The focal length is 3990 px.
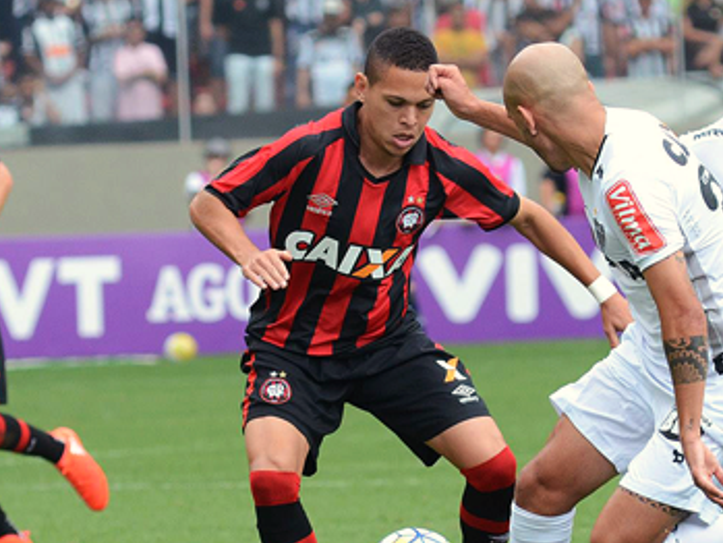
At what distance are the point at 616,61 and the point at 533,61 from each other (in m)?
29.4

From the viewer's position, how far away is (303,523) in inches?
462

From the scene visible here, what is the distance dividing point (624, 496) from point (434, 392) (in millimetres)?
1639

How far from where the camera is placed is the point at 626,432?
1125cm

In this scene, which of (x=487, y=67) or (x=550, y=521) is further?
(x=487, y=67)

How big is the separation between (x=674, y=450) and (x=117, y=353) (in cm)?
2570

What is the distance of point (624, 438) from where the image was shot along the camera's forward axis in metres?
11.2

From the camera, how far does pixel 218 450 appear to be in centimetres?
2423

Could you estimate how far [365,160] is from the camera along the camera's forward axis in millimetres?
12039

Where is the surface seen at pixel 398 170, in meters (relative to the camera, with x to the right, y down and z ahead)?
(0.11, -0.31, 12.19)

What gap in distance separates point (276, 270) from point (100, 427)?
15.8m

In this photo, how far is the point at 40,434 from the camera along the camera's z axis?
17685 mm

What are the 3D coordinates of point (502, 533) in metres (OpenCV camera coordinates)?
(0.45, 0.84, 12.76)

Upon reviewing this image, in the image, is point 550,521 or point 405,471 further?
point 405,471

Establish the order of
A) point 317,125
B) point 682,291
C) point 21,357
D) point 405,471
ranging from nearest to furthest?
point 682,291 < point 317,125 < point 405,471 < point 21,357

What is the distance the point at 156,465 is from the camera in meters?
23.0

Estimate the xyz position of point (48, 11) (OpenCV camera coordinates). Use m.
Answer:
(-3.07, -2.55, 39.33)

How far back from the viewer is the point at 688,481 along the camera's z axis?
10.8 metres

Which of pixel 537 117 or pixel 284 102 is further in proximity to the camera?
pixel 284 102

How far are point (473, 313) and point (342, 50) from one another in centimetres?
421

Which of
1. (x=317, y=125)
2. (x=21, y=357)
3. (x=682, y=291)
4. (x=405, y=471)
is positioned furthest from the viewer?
(x=21, y=357)

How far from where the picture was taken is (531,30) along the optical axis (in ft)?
131

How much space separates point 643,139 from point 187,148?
30444 mm
